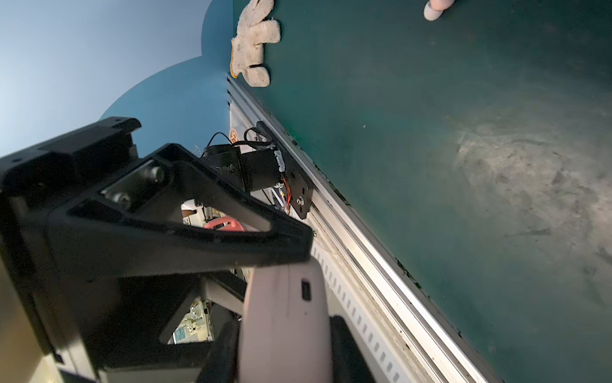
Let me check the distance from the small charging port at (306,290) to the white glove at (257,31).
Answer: 456 millimetres.
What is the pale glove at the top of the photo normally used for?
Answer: Protecting the hand
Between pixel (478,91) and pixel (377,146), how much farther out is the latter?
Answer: 94 millimetres.
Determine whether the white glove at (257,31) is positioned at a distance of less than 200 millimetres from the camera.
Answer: No.
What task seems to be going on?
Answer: Gripping a pale object with a small slot
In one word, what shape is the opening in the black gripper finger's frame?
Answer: Triangular
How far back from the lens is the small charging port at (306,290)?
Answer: 91 millimetres.
